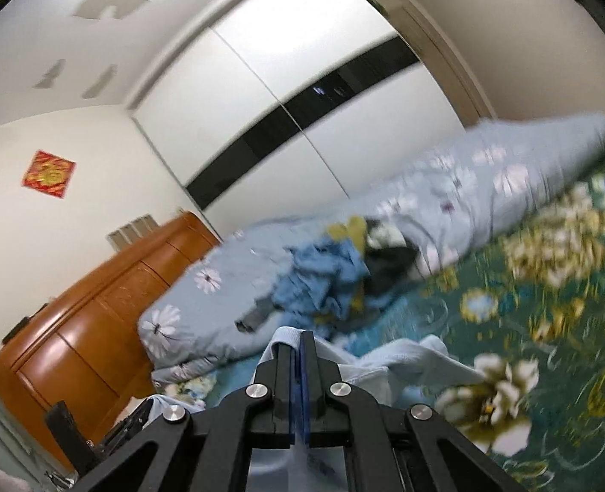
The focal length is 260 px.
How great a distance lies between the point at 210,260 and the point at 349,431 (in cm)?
137.8

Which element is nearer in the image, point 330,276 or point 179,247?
point 330,276

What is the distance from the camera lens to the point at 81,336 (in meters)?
0.756

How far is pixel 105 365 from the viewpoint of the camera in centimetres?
77.6

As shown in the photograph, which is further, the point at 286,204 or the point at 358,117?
the point at 286,204

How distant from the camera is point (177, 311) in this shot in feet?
3.205

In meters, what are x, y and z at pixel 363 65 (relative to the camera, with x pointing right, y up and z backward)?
(0.426, 1.258, -1.468)

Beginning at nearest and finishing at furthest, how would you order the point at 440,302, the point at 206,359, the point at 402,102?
the point at 440,302 → the point at 206,359 → the point at 402,102

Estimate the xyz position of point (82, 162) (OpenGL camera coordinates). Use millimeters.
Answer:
(-1502, 628, -1273)

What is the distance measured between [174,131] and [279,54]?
1.053 m

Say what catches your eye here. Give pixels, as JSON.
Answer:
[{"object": "teal floral bedsheet", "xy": [550, 362]}, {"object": "garment", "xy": [400, 366]}]

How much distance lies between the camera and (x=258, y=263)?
1.326 meters

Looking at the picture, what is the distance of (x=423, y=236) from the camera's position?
0.606 m

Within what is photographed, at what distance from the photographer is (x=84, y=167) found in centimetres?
127.6

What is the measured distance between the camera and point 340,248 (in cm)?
64.4

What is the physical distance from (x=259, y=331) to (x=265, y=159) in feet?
4.696

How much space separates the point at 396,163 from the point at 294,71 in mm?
967

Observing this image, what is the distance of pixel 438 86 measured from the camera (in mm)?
1403
